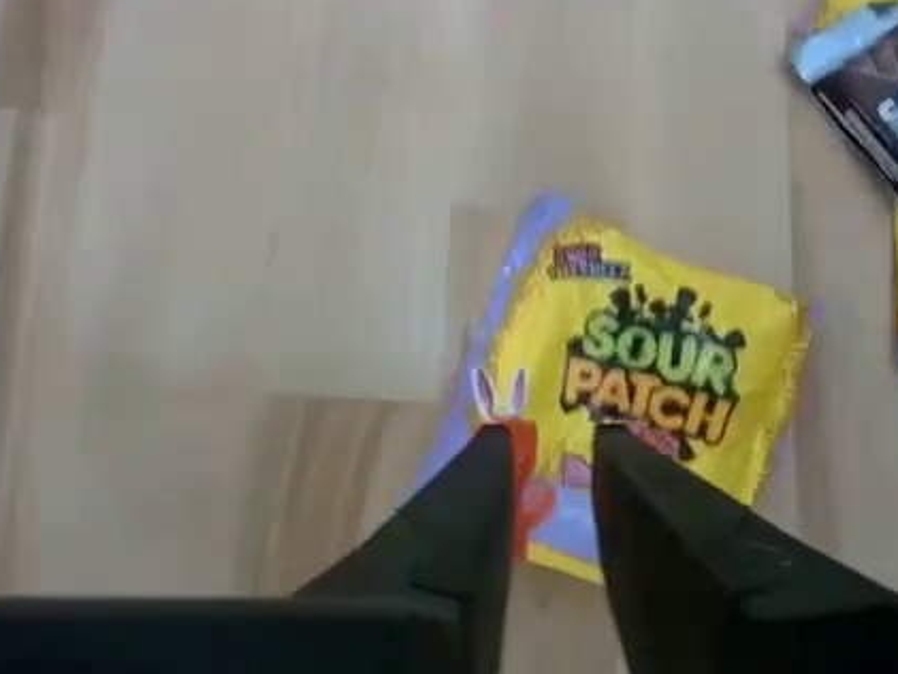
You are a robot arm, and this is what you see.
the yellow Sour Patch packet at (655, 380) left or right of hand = right
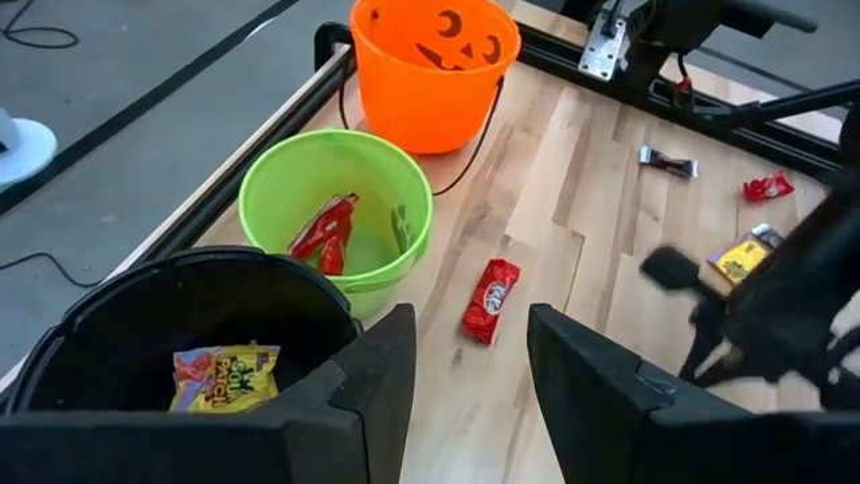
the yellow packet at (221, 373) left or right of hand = left
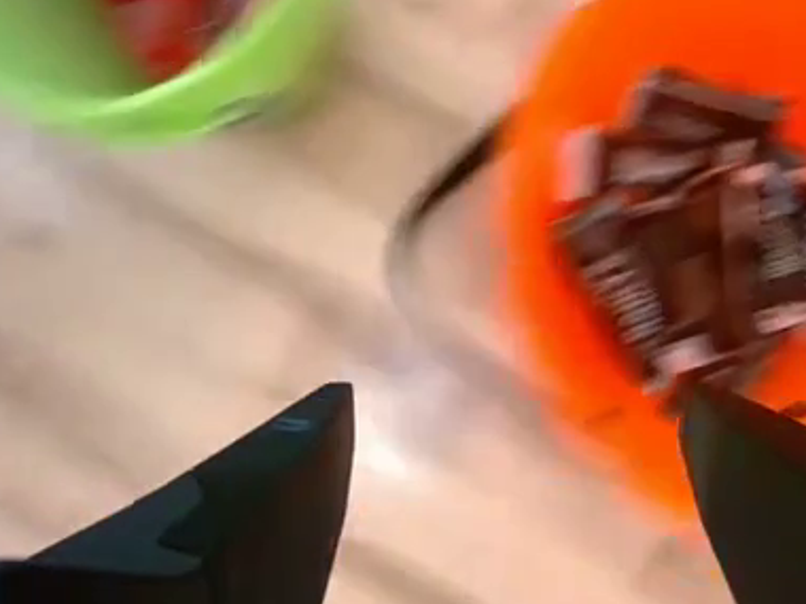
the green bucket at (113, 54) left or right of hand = left
